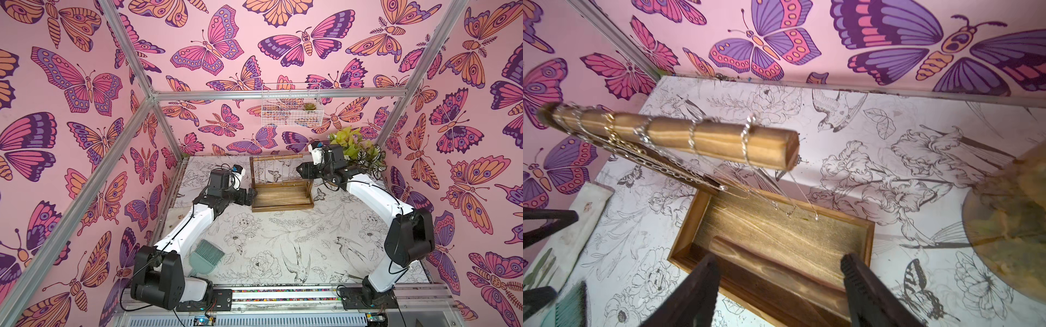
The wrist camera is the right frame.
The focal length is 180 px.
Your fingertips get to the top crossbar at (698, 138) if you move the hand 0.041 metres left, 0.056 metres up and 0.022 metres forward.
